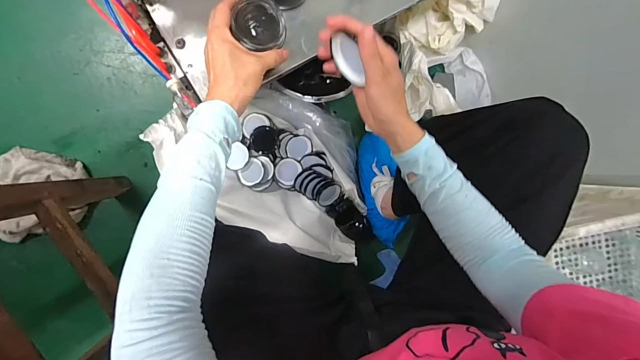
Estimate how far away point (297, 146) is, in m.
0.687
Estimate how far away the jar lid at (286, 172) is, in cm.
70.2
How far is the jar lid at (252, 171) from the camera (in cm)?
67.5
